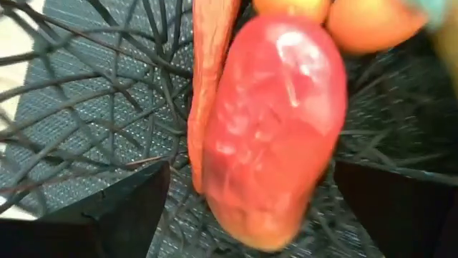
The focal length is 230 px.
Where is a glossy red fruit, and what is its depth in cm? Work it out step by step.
Location: (275, 121)
Endpoints: (211, 111), (333, 149)
Apparent span = sqrt((333 - 211)**2 + (149 - 111)**2) = 128 px
True span ~ 5.4 cm
Depth = focal length * true span / apparent span = 230 * 5.4 / 128 = 9.7 cm
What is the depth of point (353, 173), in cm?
9.3
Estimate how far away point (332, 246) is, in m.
0.155
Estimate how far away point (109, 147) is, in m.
0.199
